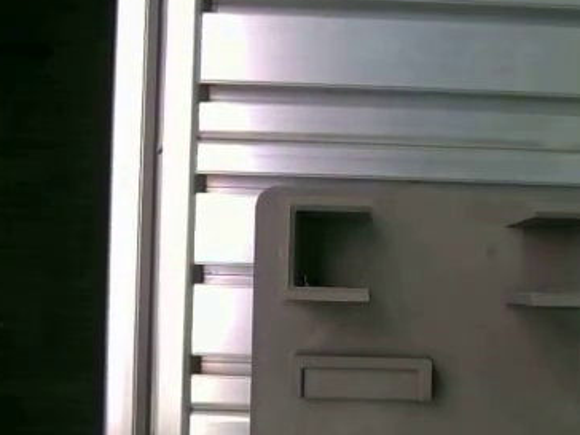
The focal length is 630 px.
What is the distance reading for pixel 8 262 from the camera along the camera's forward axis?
1161mm

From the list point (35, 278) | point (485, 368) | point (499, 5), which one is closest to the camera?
point (485, 368)

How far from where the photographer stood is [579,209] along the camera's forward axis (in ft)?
0.766

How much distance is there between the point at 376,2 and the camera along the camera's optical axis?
289mm

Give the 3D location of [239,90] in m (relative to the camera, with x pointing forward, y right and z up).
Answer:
(0.291, -0.022, 0.056)

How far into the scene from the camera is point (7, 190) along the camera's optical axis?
3.853ft

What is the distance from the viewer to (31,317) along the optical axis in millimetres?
1147

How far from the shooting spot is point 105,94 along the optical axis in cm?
117.4

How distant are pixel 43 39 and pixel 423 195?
108.8 centimetres

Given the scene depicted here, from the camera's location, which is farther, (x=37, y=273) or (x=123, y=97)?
(x=37, y=273)

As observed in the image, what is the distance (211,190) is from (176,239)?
27mm

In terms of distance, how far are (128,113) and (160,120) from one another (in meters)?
0.014

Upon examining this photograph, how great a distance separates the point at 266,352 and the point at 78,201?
0.966m

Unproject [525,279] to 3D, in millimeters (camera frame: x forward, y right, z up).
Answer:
(264, 101, -27)

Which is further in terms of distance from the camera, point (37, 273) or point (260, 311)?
point (37, 273)

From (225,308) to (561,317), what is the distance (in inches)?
5.77

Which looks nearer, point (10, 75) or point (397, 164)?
point (397, 164)

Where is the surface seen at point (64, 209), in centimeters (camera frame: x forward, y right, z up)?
(116.2, -39.8, 1.2)

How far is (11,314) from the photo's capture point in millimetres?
1150

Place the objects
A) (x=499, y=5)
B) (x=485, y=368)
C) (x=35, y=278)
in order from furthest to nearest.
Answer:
(x=35, y=278), (x=499, y=5), (x=485, y=368)

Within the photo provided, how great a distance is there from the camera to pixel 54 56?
3.900ft

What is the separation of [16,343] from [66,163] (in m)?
0.331

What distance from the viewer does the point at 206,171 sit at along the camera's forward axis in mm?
287
